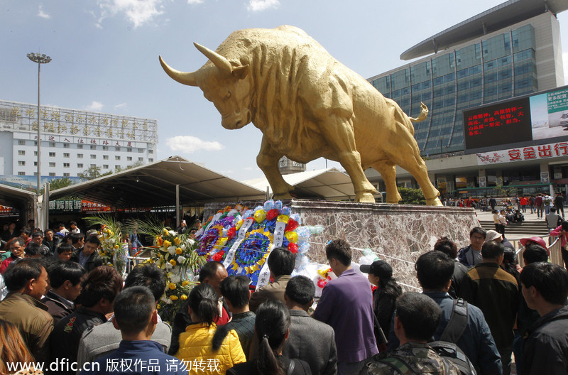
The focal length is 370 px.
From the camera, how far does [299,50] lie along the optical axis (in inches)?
241

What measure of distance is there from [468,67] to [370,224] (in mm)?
54672

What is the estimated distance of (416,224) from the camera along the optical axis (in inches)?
284

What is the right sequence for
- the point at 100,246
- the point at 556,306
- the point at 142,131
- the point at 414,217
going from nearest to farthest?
the point at 556,306 → the point at 100,246 → the point at 414,217 → the point at 142,131

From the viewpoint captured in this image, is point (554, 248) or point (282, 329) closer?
point (282, 329)

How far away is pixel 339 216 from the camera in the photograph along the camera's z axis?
18.7 feet

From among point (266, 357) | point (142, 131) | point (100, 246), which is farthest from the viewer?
point (142, 131)

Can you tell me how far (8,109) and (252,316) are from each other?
59748mm

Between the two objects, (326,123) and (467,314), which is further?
(326,123)

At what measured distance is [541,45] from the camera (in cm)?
4456

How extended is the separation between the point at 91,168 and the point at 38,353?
1768 inches

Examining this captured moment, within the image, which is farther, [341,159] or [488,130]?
[488,130]

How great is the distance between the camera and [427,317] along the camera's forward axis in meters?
1.72

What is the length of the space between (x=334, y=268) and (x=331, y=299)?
0.45 meters

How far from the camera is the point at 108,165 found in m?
56.3

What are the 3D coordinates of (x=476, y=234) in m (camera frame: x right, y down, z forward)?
(2.34, 0.56, 4.53)

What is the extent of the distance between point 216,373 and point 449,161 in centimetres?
3691

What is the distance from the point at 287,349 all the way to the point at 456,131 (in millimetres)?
56206

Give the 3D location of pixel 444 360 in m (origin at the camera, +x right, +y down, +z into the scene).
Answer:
(0.68, 0.73, 1.58)

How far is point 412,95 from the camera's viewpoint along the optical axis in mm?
58469

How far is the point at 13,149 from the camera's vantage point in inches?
1913

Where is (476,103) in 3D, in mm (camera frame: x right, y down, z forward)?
(26262, -11505, 51125)

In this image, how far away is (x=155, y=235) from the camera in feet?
14.3
